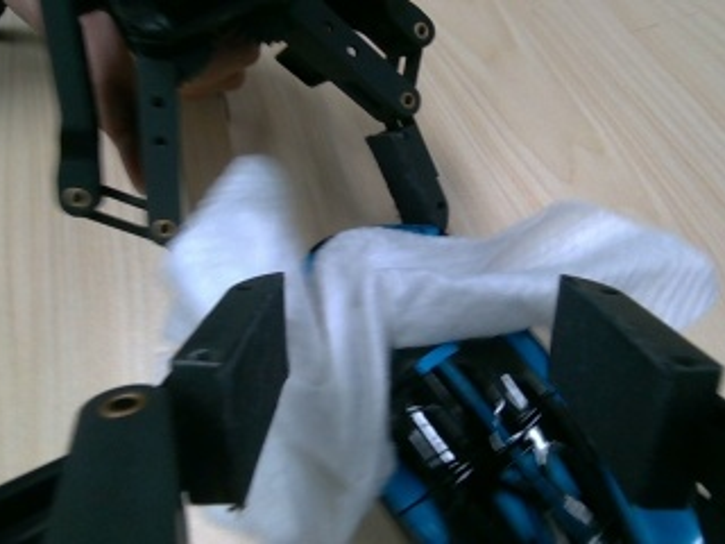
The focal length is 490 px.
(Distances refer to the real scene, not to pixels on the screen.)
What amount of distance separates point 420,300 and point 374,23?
0.091 meters

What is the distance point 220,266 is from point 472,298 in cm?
6.4

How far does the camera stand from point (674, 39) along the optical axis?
0.249 metres

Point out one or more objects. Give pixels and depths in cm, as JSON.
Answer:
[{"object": "white wipe", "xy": [402, 298], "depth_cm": 13.2}]

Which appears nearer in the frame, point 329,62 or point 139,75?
point 139,75

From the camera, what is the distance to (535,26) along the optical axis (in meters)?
0.258

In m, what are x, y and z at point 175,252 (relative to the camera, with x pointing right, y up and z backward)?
(-0.049, 0.005, -0.129)

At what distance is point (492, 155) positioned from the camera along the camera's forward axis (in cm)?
21.3

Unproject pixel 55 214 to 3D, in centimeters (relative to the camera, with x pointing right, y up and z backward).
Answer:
(-12.6, 2.4, -20.3)

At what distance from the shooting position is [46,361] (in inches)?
6.76

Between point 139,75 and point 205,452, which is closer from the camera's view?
point 205,452

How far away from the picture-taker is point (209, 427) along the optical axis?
64 millimetres

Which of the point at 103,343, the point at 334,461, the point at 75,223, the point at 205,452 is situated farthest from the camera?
the point at 75,223

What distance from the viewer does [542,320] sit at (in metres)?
0.125

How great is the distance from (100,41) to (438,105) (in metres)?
0.144

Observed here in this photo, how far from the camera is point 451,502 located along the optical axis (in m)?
0.125

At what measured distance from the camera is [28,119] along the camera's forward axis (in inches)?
9.13

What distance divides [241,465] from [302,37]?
12.5 centimetres
